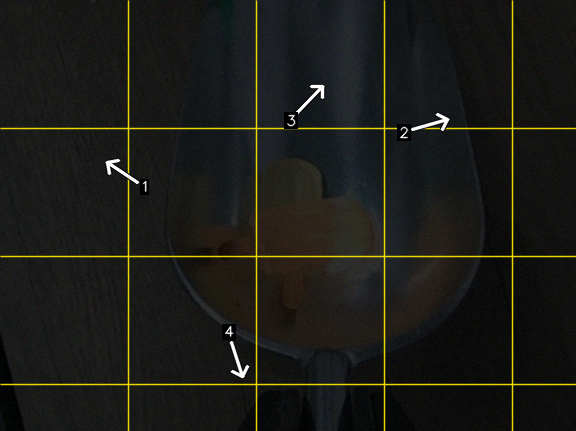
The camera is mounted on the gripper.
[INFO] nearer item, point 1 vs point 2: point 2
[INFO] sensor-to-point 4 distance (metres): 0.249
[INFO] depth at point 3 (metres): 0.133
